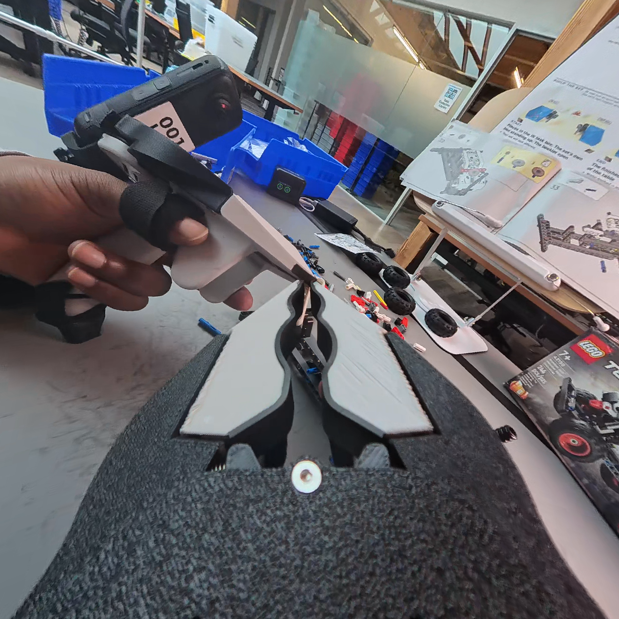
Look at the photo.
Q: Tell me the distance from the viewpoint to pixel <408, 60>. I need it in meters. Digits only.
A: 3.7
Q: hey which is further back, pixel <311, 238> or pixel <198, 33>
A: pixel <198, 33>
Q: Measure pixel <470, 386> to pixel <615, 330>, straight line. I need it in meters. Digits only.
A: 2.3
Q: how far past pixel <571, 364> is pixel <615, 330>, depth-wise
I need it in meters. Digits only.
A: 1.4
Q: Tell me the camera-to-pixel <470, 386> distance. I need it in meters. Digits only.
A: 0.4
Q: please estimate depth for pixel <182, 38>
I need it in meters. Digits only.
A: 2.7
